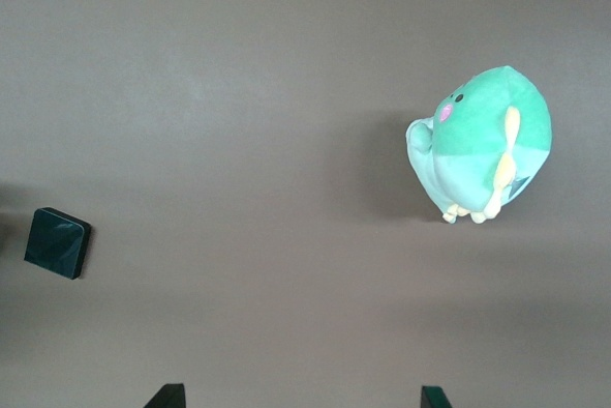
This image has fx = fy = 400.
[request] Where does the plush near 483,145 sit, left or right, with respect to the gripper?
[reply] right
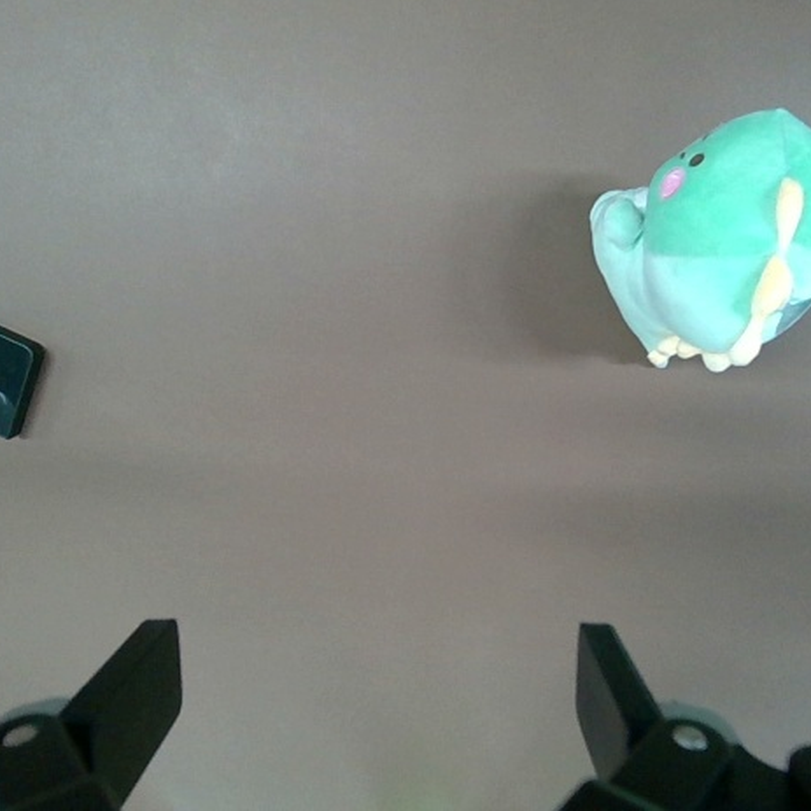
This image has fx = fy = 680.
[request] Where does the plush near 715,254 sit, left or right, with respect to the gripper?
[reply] right
